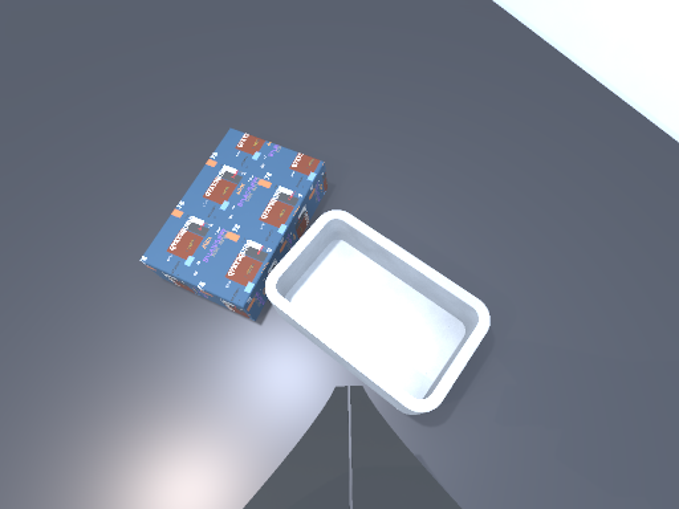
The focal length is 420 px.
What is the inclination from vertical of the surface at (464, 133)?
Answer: 90°.
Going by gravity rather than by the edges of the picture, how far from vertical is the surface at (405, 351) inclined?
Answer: 90°.
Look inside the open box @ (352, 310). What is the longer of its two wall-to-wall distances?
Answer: 140 mm.
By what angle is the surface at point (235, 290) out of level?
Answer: 0°.
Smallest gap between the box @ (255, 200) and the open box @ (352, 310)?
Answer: 7 mm.
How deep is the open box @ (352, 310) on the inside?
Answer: 40 mm.
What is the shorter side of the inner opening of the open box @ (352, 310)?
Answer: 80 mm.
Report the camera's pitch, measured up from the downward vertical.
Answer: 23°.
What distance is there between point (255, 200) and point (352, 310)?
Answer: 125 mm.
